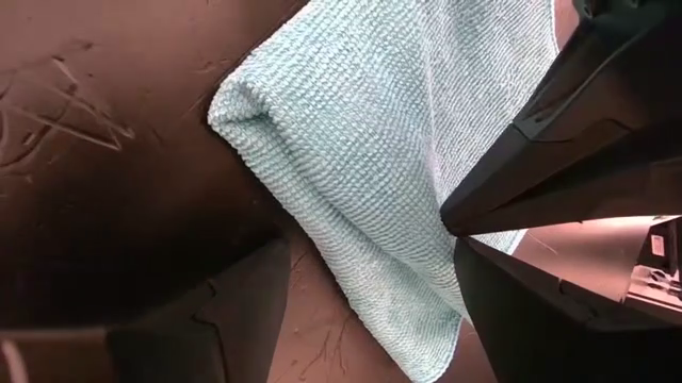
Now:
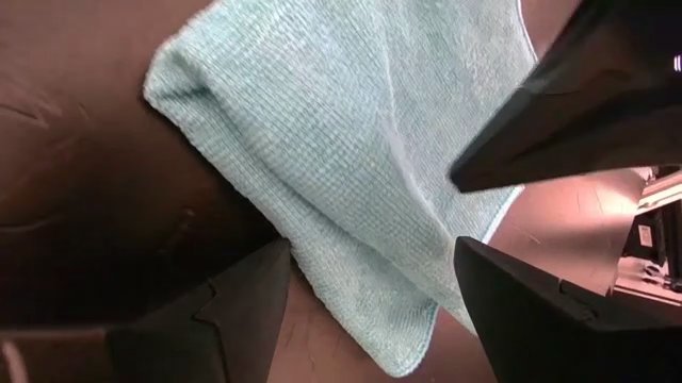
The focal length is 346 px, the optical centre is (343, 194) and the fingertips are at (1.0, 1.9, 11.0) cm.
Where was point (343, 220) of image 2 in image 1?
[381, 240]
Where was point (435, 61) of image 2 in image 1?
[472, 82]
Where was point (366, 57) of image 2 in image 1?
[412, 84]
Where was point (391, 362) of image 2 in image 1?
[417, 371]
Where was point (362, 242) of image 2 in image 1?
[396, 258]
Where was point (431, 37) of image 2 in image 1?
[469, 60]
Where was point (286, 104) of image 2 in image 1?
[340, 134]
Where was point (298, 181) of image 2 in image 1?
[345, 204]
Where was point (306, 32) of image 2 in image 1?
[361, 63]
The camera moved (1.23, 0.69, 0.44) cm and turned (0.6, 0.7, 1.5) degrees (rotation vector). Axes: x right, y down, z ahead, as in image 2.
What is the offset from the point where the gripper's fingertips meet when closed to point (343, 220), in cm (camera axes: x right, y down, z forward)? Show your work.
In image 1: (381, 240)
Lens distortion: small
With the camera's turn undone = (381, 240) rotated by (-0.6, -0.7, -1.5) degrees = (378, 243)
Disparity in x = 378 - 343 = 35 px
Pixels from centre = 378 - 343 = 35 px
Depth = (focal length * move right - pixels from centre * move ahead) / disparity = (346 * 1.23 - 35 * 0.44) / 35 = (425.58 - 15.4) / 35 = 410.18 / 35 = 11.7 cm
Right of the camera = (x - centre x) * depth / focal length = (343 - 343) * 11.7 / 346 = 0.0 cm
Down from the camera = (y - centre y) * depth / focal length = (220 - 194) * 11.7 / 346 = 0.9 cm
Offset = (right, down, depth) - fingertips = (0.0, 0.9, 11.7) - (1.0, 1.9, 11.0) = (-1.0, -1.0, 0.7) cm
Between the fingers? maybe
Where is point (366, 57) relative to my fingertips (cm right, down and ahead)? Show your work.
In image 1: (412, 84)
Lens distortion: small
With the camera's turn undone = (412, 84) rotated by (-0.6, -0.7, -1.5) degrees = (405, 87)
Disparity in x = 405 - 366 = 39 px
Pixels from centre = 405 - 343 = 62 px
Depth = (focal length * move right - pixels from centre * move ahead) / disparity = (346 * 1.23 - 62 * 0.44) / 39 = (425.58 - 27.28) / 39 = 398.3 / 39 = 10.2 cm
Right of the camera = (x - centre x) * depth / focal length = (366 - 343) * 10.2 / 346 = 0.7 cm
Down from the camera = (y - centre y) * depth / focal length = (57 - 194) * 10.2 / 346 = -4.0 cm
Offset = (right, down, depth) - fingertips = (0.7, -4.0, 10.2) - (1.0, 1.9, 11.0) = (-0.3, -5.9, -0.8) cm
Between the fingers? no
